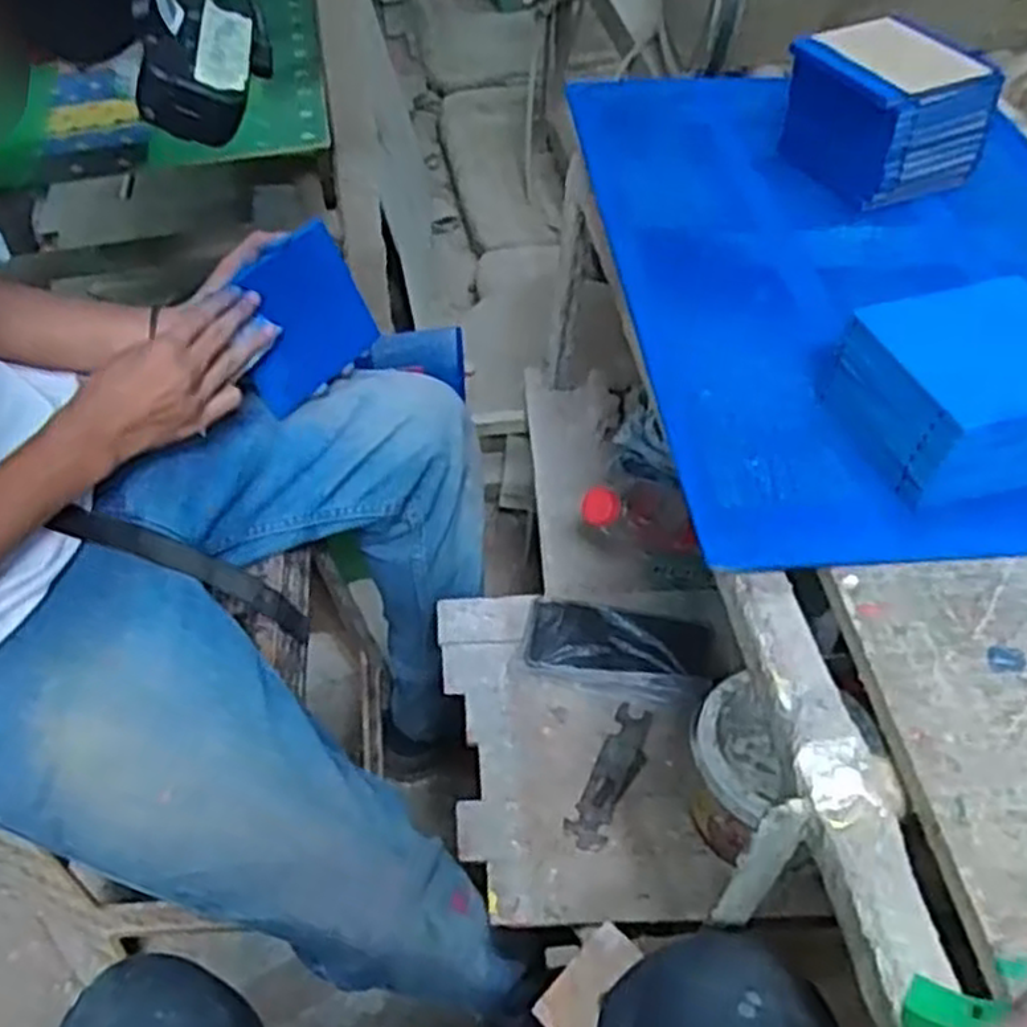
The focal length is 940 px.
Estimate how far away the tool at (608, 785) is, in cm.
80.3
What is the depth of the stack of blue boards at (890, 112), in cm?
77.5
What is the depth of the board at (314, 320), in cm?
73.1
